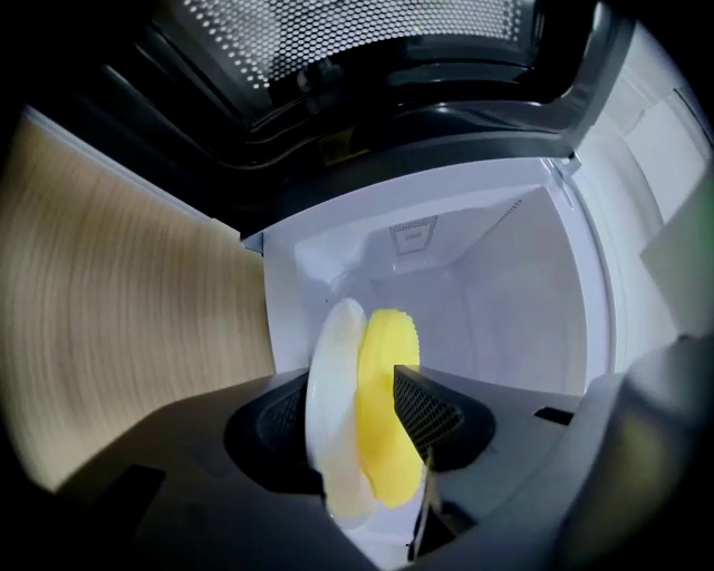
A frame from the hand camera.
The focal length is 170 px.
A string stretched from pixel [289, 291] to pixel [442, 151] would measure 0.12 m.
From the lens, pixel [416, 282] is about 0.31 m away.
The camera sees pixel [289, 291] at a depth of 0.11 m.
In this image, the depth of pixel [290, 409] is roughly 0.06 m.
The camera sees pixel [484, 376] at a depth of 0.24 m.
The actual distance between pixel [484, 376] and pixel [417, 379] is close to 0.29 m.
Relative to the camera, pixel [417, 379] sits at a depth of 0.07 m.
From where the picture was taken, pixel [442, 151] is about 0.06 m away.
